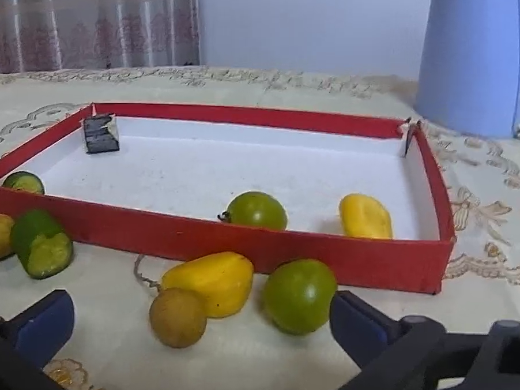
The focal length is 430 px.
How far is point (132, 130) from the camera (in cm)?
42.3
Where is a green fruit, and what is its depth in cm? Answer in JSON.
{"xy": [300, 295], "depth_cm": 18.2}
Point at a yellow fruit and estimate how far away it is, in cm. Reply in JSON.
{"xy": [215, 283], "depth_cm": 19.8}
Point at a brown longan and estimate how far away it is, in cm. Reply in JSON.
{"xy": [177, 317], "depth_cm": 18.0}
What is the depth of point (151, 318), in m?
0.187
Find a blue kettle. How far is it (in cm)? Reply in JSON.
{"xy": [486, 41], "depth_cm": 38.4}
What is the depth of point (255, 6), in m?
1.266
